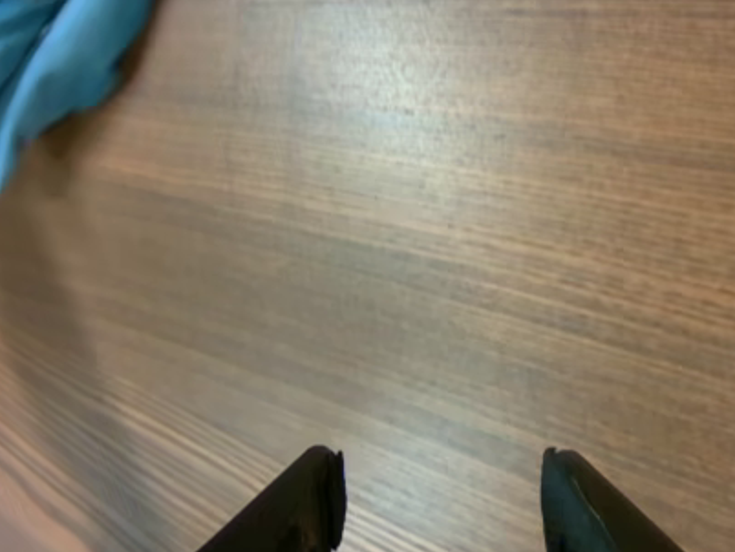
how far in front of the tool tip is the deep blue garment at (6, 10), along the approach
26.5 centimeters
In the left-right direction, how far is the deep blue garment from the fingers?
23.4 centimeters left
